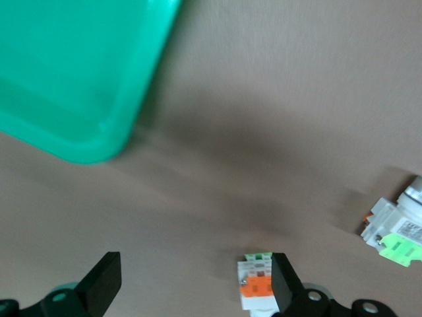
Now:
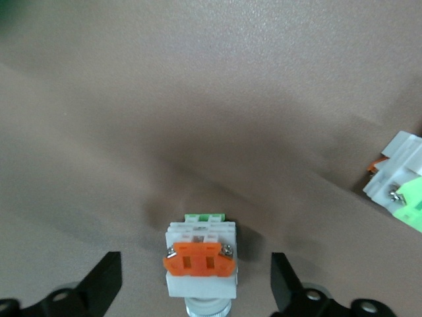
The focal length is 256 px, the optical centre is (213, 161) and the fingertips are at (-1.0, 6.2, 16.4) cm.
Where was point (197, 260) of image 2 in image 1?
[261, 287]
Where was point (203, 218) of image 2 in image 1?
[258, 257]
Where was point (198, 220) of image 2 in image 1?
[256, 259]
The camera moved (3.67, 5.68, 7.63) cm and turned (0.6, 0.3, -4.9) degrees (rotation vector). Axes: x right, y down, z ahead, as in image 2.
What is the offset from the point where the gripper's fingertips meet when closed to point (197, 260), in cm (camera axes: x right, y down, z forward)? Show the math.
Same point in image 1: (261, 287)
Lens distortion: small
Without the rotation = (261, 287) rotated by (-0.6, -0.3, 4.9) degrees = (249, 294)
Disparity in x = 249 - 197 = 52 px
Pixels from centre = 249 - 213 = 36 px
Depth = (focal length * move right - pixels from centre * move ahead) / disparity = (256 * 3.67 - 36 * 7.63) / 52 = (939.52 - 274.68) / 52 = 664.84 / 52 = 12.8 cm
Right of the camera = (x - centre x) * depth / focal length = (197 - 213) * 12.8 / 256 = -0.8 cm
Down from the camera = (y - centre y) * depth / focal length = (260 - 161) * 12.8 / 256 = 5.0 cm
Offset = (right, down, depth) - fingertips = (-0.8, 5.0, 12.8) - (-1.0, 6.2, 16.4) = (0.2, -1.2, -3.6) cm
Would the fingertips close on that exact spot? maybe
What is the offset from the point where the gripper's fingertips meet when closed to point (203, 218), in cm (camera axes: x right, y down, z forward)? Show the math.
Same point in image 1: (258, 257)
Lens distortion: small
Without the rotation = (258, 257) rotated by (-0.6, -0.3, 4.9) degrees = (248, 263)
Disparity in x = 248 - 203 = 45 px
Pixels from centre = 248 - 213 = 35 px
Depth = (focal length * move right - pixels from centre * move ahead) / disparity = (256 * 3.67 - 35 * 7.63) / 45 = (939.52 - 267.05) / 45 = 672.47 / 45 = 14.9 cm
Right of the camera = (x - centre x) * depth / focal length = (203 - 213) * 14.9 / 256 = -0.6 cm
Down from the camera = (y - centre y) * depth / focal length = (218 - 161) * 14.9 / 256 = 3.3 cm
Offset = (right, down, depth) - fingertips = (-0.6, 3.3, 14.9) - (-1.0, 6.2, 16.4) = (0.4, -2.9, -1.5) cm
Would the fingertips close on that exact spot? no
